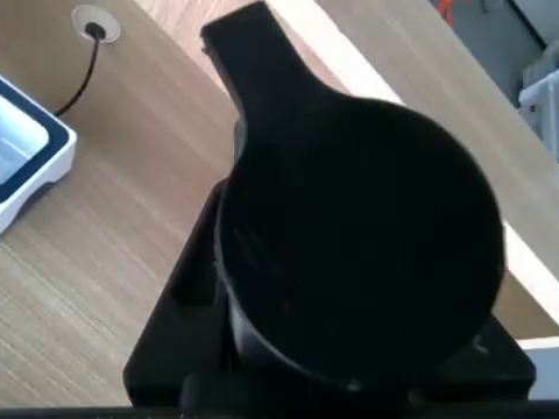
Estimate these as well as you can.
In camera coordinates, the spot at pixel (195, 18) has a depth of 421 mm.
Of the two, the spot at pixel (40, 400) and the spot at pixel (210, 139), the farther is the spot at pixel (210, 139).
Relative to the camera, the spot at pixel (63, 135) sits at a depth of 334 mm.
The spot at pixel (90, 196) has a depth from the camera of 381 mm.
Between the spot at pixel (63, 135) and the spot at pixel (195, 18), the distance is 201 mm.
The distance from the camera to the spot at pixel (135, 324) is 364 mm.
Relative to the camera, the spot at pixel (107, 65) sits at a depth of 451 mm.
